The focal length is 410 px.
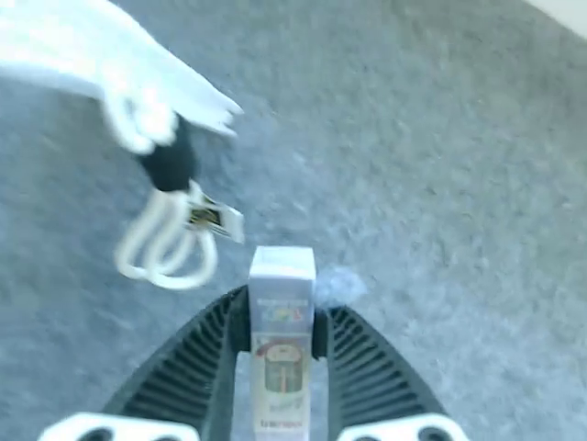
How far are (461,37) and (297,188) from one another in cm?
19.6

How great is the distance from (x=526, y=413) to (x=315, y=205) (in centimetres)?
18.0

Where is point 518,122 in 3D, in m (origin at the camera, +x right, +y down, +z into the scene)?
(0.164, -0.076, 0.320)

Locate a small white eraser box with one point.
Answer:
(281, 341)

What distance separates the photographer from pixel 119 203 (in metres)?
0.26

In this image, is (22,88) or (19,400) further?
(22,88)

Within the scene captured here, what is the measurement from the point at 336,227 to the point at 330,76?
119mm

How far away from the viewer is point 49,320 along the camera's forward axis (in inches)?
9.11

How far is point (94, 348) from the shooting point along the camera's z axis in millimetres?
230

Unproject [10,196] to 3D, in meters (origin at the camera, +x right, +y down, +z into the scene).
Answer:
(-0.179, -0.015, 0.252)

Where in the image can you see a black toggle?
[171, 161]

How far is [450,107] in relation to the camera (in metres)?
0.32

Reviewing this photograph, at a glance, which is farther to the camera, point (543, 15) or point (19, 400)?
point (543, 15)

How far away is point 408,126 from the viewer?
305mm

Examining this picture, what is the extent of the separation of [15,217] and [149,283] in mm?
90

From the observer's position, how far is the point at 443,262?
27.3 cm

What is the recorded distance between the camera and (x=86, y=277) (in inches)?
9.52

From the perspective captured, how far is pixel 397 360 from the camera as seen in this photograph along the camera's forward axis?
0.09m

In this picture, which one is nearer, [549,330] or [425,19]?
[549,330]
